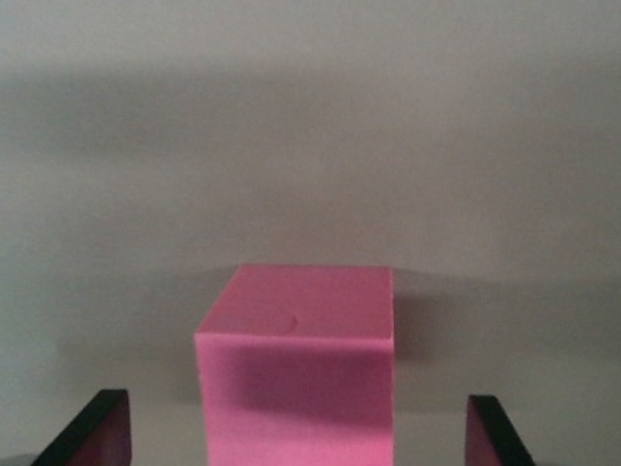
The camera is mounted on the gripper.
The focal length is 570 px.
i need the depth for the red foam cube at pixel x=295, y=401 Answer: Estimated at 17 cm.
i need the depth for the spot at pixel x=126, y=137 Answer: Estimated at 21 cm.
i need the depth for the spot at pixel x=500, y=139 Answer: Estimated at 19 cm.
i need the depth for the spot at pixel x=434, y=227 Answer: Estimated at 21 cm.
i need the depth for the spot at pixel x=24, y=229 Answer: Estimated at 23 cm.
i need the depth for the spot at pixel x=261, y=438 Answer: Estimated at 18 cm.
